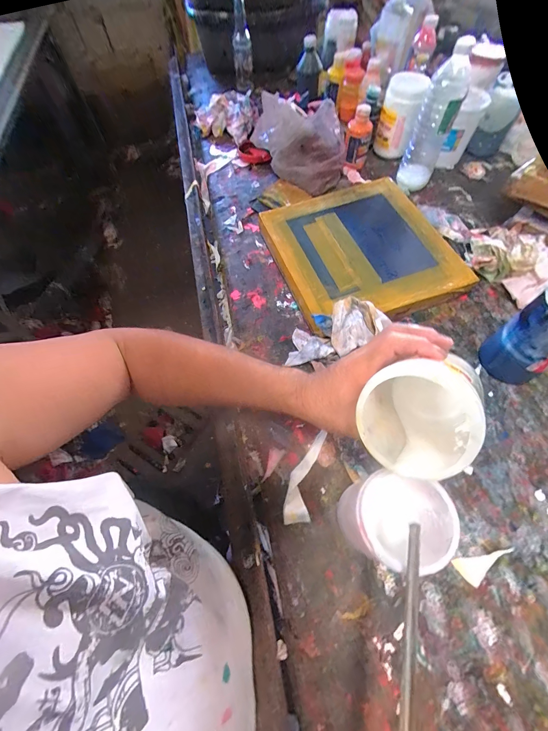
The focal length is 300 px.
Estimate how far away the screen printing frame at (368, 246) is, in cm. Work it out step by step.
Opposite edges: (259, 215), (477, 281)
Actual span ≈ 47.2 cm
Span in the image = sqrt((477 - 259)^2 + (281 - 215)^2) = 228 px
Distance = focal length * actual span / span in the image = 300 * 47.2 / 228 = 62.1 cm
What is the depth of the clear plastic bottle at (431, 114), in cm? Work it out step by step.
Opposite edges: (471, 35), (403, 191)
Actual span ≈ 37.5 cm
Span in the image = sqrt((471 - 403)^2 + (191 - 35)^2) = 170 px
Distance = focal length * actual span / span in the image = 300 * 37.5 / 170 = 66.2 cm
